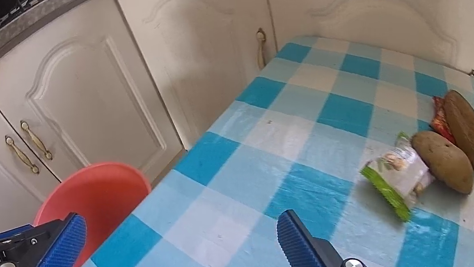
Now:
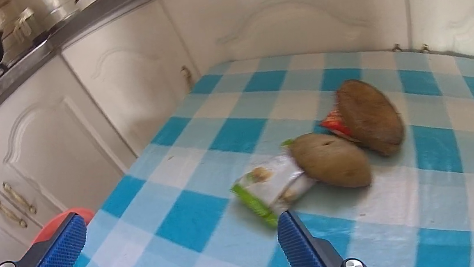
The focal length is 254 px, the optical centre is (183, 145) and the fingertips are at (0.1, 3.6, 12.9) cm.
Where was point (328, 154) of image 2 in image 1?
[451, 156]
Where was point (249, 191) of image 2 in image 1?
[383, 178]
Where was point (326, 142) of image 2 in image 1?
[446, 143]
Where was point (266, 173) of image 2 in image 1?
[398, 162]
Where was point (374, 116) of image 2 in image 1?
[473, 131]
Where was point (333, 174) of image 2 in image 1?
[453, 176]
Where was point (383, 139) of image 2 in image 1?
out of view
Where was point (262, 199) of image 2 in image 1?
[397, 189]
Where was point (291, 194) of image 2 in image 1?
[421, 189]
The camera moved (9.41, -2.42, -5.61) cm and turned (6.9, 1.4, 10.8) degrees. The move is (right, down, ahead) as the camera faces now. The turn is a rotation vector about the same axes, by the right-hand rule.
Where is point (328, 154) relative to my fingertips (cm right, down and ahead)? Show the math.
Same point in image 1: (451, 156)
Lens distortion: too large to triangulate
Estimated depth ≈ 17.4 cm
Right of the camera ≈ 11.2 cm
Down from the camera ≈ 0.7 cm
Offset = (right, down, depth) - fingertips = (11.2, 0.7, 17.4) - (0.1, 3.6, 12.9) = (11.1, -2.9, 4.5) cm
Between the fingers? no
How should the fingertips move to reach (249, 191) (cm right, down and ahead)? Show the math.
Same point in image 1: (383, 178)
Lens distortion: too large to triangulate
Estimated depth ≈ 20.0 cm
Right of the camera ≈ 5.4 cm
Down from the camera ≈ 3.8 cm
Offset = (right, down, depth) - fingertips = (5.4, 3.8, 20.0) - (0.1, 3.6, 12.9) = (5.3, 0.2, 7.1) cm
Between the fingers? no
